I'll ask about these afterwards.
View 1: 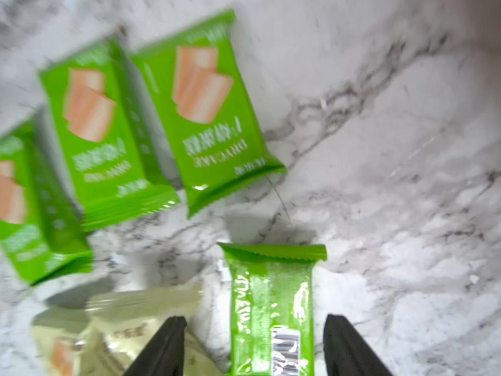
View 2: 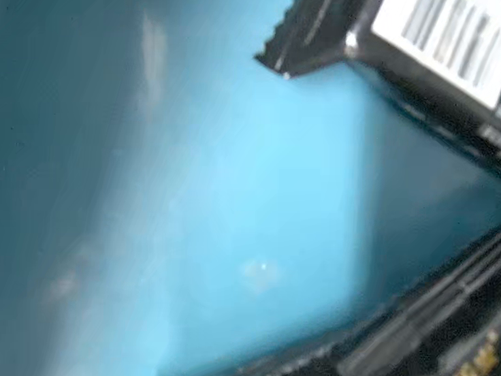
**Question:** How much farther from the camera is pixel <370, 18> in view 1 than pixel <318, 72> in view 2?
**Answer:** 3.5 cm

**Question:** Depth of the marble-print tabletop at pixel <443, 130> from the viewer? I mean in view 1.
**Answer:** 13.0 cm

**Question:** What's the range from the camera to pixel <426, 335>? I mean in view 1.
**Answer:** 14.7 cm

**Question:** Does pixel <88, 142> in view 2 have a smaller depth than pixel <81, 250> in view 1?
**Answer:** yes

